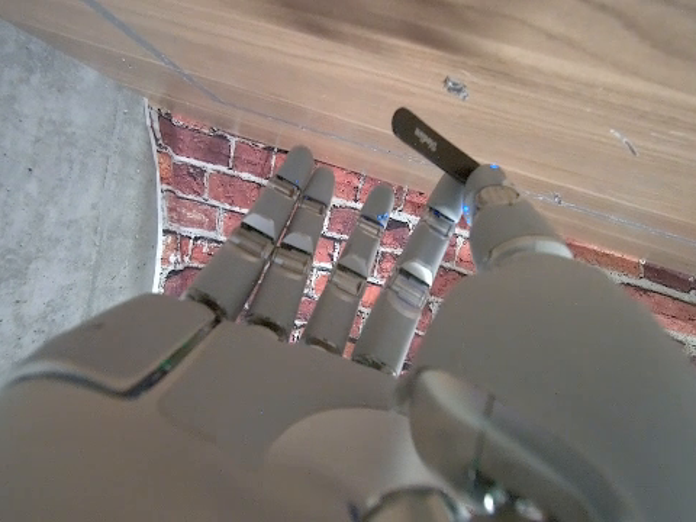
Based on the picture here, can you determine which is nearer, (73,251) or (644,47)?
(644,47)

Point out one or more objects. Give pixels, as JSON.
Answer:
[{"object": "dark tweezer", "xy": [432, 145]}]

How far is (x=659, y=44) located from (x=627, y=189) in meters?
0.194

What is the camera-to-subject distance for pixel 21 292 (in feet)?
1.480

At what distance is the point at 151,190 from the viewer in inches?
23.75

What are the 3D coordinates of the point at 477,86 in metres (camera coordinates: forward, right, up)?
(0.181, 0.071, 0.088)

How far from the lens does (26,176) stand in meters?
0.420

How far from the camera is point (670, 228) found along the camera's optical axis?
345 millimetres

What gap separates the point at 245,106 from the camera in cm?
40.2

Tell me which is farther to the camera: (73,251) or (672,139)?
(73,251)

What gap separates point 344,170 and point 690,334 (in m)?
0.701

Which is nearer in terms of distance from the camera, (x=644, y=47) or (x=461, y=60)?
(x=644, y=47)

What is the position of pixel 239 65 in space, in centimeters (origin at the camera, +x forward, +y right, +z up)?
(26.5, -8.8, 14.6)

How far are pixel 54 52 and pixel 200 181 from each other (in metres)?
0.308

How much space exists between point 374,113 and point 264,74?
0.096 metres

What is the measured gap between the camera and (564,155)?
0.240 metres

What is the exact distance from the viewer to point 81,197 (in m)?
0.506

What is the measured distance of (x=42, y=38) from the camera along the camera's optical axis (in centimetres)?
38.4
